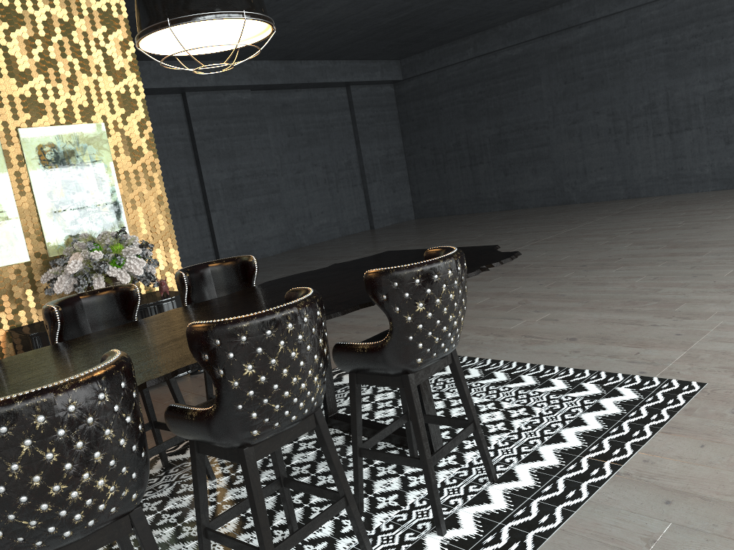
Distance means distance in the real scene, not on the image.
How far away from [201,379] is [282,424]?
3546 millimetres

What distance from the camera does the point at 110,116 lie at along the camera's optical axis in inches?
225

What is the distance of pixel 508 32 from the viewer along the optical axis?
14.6 m

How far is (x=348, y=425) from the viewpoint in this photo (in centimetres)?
369

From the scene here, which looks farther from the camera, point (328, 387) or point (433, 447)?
point (328, 387)

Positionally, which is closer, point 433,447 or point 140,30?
point 140,30

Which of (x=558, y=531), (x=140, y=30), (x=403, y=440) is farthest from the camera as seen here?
(x=403, y=440)

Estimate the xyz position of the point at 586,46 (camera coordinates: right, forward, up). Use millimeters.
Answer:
(4702, 13603, 4748)

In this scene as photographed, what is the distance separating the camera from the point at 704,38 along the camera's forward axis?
472 inches

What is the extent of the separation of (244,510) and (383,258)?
191cm

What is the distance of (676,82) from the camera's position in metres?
12.5

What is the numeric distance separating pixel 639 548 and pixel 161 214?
16.4ft

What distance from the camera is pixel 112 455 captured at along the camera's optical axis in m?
1.59

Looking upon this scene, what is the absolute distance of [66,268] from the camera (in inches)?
196

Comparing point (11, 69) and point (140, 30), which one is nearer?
point (140, 30)

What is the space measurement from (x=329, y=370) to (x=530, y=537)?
1.68 m

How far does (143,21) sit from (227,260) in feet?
5.26

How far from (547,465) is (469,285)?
4536 millimetres

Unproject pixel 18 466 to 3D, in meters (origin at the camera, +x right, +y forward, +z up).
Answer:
(-0.79, 1.45, -0.45)

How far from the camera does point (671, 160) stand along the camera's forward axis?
1289 cm

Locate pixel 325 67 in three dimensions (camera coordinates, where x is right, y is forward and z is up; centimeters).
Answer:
(-99, 1534, 485)

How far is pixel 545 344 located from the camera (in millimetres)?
4725

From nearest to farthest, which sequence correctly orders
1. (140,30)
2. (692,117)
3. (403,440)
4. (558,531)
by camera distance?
(558,531)
(140,30)
(403,440)
(692,117)
